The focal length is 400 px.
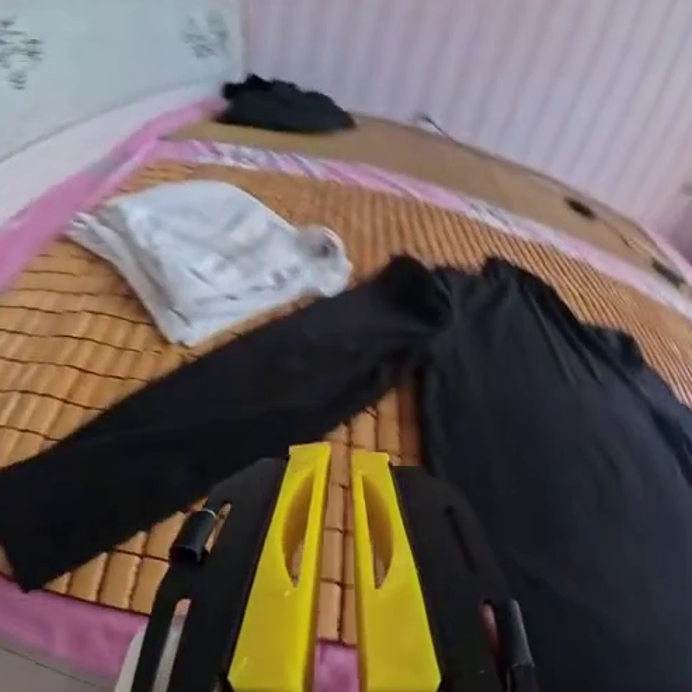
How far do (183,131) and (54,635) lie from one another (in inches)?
58.22

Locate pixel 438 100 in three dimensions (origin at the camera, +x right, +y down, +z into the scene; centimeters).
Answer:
(47.5, -133.7, 192.8)

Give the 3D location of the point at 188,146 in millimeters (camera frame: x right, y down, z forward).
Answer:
(-476, -642, 1131)

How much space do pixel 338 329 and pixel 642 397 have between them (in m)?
0.617

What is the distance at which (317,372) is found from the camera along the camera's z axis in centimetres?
49.8

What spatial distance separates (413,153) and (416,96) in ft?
2.193

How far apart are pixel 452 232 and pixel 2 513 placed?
1.051 meters

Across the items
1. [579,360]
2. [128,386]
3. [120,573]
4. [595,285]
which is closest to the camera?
[120,573]

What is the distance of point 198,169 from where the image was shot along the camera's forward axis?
0.994 meters

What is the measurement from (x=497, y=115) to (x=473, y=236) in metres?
1.444

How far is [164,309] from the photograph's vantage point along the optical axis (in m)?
0.517

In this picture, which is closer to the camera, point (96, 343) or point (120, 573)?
point (120, 573)

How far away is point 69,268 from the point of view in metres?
0.577

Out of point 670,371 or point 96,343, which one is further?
point 670,371

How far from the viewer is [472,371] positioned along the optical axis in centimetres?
57.0

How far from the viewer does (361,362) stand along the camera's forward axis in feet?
1.719

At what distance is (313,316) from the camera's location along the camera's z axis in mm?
580

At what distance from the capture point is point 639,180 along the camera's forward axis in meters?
2.035

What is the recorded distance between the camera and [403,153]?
1.506m

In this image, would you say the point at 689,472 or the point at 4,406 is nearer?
the point at 4,406

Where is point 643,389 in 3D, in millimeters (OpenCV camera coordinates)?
(617, 56, 688)

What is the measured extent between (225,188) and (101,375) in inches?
20.00

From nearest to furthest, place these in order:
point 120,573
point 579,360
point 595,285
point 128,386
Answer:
point 120,573 < point 128,386 < point 579,360 < point 595,285
